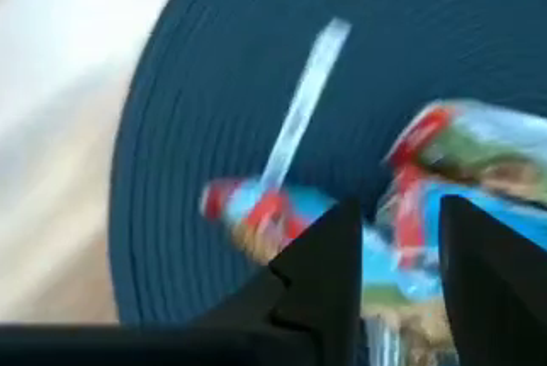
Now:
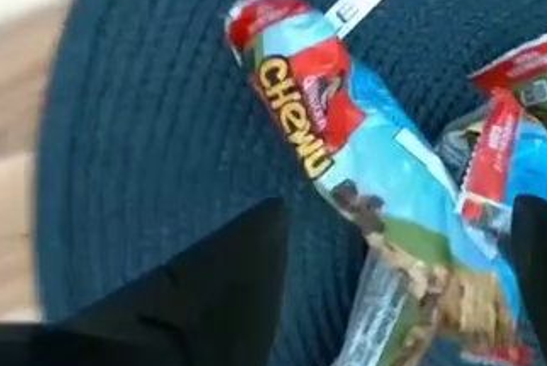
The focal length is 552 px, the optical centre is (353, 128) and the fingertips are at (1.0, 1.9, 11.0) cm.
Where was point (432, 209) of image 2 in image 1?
[381, 270]
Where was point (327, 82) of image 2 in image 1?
[278, 215]
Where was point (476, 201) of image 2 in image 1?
[409, 253]
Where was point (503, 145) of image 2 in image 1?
[416, 205]
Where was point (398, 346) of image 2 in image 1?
[407, 365]
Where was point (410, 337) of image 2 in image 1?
[414, 356]
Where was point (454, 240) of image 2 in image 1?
[403, 287]
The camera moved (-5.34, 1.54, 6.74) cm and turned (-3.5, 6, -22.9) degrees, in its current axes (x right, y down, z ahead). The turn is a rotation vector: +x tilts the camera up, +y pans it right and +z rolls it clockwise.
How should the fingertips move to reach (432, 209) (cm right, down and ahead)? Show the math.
Same point in image 1: (381, 270)
Lens distortion: small
Corrected for the turn = (381, 270) rotated by (3.5, -6, 22.9) degrees = (274, 224)
Disparity in x = 274 − 432 = -158 px
Pixels from centre = 274 − 353 = -79 px
Depth = (focal length × move right − pixels from centre × move ahead) / disparity = (552 × (-5.34) − (-79) × 6.74) / (-158) = (-2947.68 − (-532.46)) / (-158) = -2415.22 / (-158) = 15.3 cm
Right of the camera = (x − centre x) × depth / focal length = (432 − 353) × 15.3 / 552 = 2.2 cm
Down from the camera = (y − centre y) × depth / focal length = (209 − 128) × 15.3 / 552 = 2.2 cm
Offset = (right, down, depth) − fingertips = (2.2, 2.2, 15.3) − (1.0, 1.9, 11.0) = (1.2, 0.3, 4.3) cm
Would closing now pinch that exact spot? no
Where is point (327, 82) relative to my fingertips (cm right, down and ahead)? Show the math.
Same point in image 1: (278, 215)
Lens distortion: small
Corrected for the turn = (278, 215) rotated by (3.5, -6, 22.9) degrees = (198, 135)
Disparity in x = 198 − 327 = -129 px
Pixels from centre = 198 − 353 = -155 px
Depth = (focal length × move right − pixels from centre × move ahead) / disparity = (552 × (-5.34) − (-155) × 6.74) / (-129) = (-2947.68 − (-1044.7)) / (-129) = -1902.98 / (-129) = 14.8 cm
Right of the camera = (x − centre x) × depth / focal length = (327 − 353) × 14.8 / 552 = -0.7 cm
Down from the camera = (y − centre y) × depth / focal length = (82 − 128) × 14.8 / 552 = -1.2 cm
Offset = (right, down, depth) − fingertips = (-0.7, -1.2, 14.8) − (1.0, 1.9, 11.0) = (-1.7, -3.1, 3.8) cm
Would closing now pinch that exact spot? no
